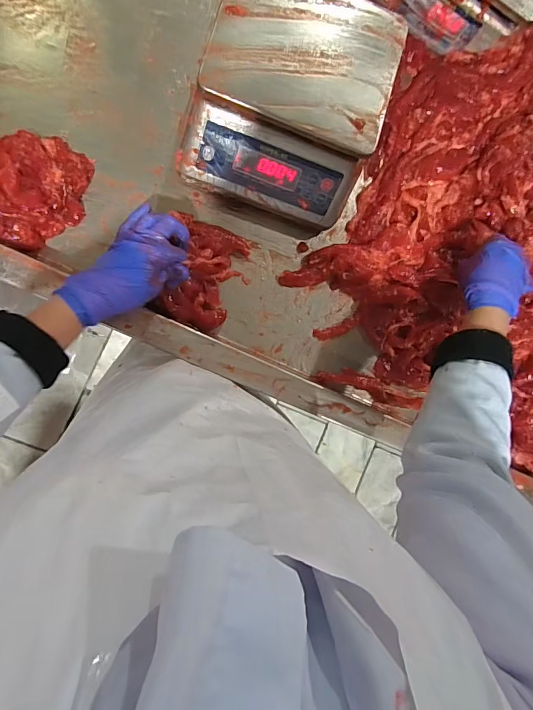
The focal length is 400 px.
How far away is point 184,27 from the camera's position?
0.519 meters

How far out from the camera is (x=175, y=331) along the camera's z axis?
505mm

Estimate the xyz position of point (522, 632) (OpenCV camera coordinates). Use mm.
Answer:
(142, 152, 240)

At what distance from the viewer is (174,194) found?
1.731ft

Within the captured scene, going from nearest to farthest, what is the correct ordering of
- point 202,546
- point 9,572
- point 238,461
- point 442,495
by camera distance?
point 202,546
point 9,572
point 238,461
point 442,495

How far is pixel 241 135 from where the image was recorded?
470 millimetres

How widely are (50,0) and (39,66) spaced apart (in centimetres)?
9.0

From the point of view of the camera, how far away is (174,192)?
527 mm

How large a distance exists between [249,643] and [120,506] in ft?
0.294

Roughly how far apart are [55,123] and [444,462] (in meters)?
0.602

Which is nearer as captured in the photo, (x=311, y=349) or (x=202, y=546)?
(x=202, y=546)

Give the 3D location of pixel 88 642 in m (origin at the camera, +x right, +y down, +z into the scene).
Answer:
(-0.061, 0.097, 0.147)

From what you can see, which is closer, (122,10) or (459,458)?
(459,458)

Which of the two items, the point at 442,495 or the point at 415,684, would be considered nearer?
the point at 415,684

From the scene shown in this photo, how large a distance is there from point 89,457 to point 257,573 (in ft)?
0.450

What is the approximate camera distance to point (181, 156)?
0.491 meters

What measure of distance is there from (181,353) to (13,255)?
228 mm

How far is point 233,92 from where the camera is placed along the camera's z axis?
0.435 meters

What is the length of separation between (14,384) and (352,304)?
430 mm

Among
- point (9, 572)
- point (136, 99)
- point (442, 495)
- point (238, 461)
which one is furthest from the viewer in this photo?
point (136, 99)

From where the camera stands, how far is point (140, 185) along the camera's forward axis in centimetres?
52.0

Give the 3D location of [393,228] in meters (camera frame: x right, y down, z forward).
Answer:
(0.186, -0.191, 0.578)

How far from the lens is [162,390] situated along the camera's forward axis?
37.5 cm
